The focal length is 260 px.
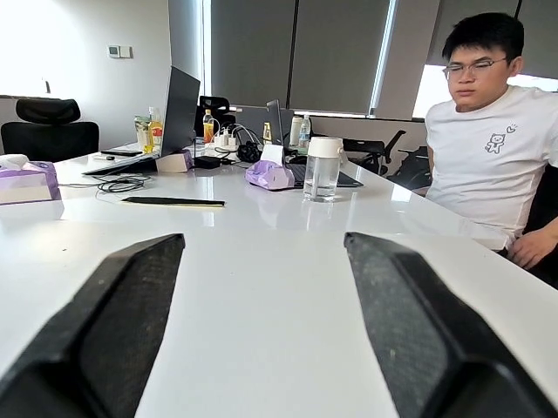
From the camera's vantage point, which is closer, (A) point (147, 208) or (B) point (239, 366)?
(B) point (239, 366)

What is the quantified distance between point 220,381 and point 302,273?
0.17 meters

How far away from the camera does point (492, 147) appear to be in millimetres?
775

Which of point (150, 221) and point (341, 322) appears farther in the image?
point (150, 221)

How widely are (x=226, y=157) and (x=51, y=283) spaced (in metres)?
0.88

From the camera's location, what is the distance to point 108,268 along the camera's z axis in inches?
2.60

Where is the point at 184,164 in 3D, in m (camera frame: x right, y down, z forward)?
(-0.283, -0.193, 0.848)

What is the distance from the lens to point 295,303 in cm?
28.9

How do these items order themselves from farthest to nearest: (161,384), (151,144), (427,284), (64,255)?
1. (151,144)
2. (64,255)
3. (161,384)
4. (427,284)

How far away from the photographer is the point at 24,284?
292 millimetres

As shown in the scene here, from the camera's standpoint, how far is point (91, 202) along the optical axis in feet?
1.82

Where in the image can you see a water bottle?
(321, 169)

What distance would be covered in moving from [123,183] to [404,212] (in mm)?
719

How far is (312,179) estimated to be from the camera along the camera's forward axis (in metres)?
0.65

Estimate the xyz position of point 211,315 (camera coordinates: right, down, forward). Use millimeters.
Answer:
(-61, 91, 264)

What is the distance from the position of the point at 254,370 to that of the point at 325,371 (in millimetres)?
57

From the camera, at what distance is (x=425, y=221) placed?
0.58 meters

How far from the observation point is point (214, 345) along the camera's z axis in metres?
0.23
